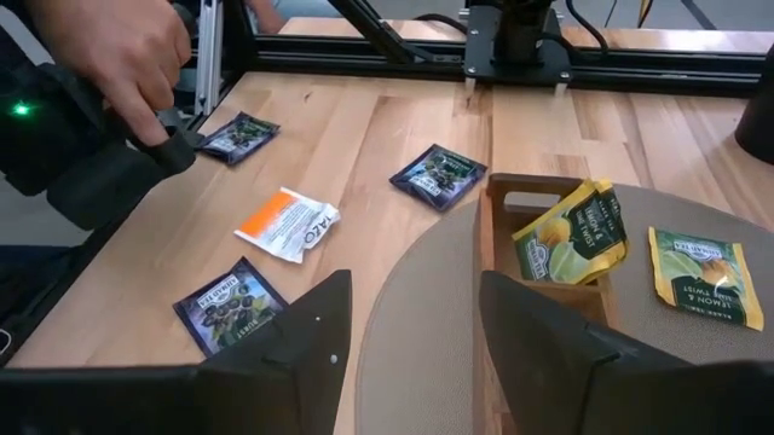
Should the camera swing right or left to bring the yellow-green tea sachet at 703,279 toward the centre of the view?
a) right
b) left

a

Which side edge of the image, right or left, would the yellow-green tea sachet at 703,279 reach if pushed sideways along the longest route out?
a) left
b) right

a

